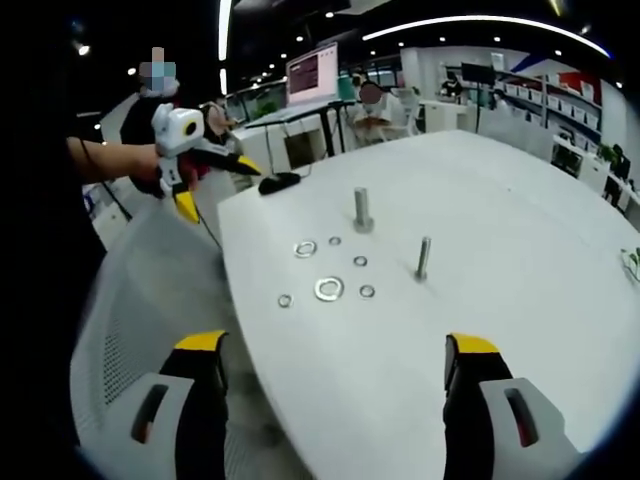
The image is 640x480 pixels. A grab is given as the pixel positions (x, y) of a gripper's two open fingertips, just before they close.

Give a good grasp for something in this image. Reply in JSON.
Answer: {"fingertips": [[341, 211], [382, 205]]}

